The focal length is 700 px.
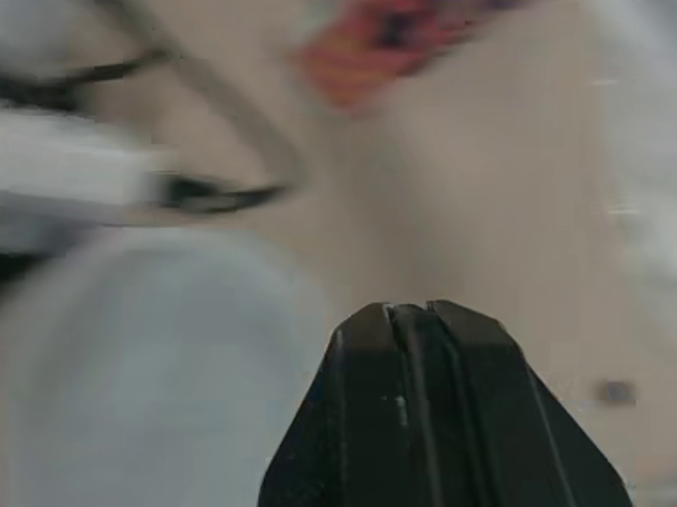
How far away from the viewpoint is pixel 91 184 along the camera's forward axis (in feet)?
0.547

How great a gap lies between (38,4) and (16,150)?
6.3cm

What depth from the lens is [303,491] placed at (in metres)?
0.064

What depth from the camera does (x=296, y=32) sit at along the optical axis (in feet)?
1.175

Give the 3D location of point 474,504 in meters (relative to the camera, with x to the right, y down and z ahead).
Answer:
(0.012, 0.022, 0.060)

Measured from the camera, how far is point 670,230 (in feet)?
1.969

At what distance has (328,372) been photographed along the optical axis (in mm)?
73

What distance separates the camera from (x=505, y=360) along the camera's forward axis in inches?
2.87

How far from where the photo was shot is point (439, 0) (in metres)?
0.291

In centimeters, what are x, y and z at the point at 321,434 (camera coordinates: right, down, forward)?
(-0.2, 1.8, 6.9)

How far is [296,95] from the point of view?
0.345 metres

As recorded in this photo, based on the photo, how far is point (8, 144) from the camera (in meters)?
0.164

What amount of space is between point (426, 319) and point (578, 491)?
0.090ft

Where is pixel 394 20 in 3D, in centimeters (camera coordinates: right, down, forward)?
(2.4, -10.2, 30.7)

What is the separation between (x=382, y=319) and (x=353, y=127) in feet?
0.969
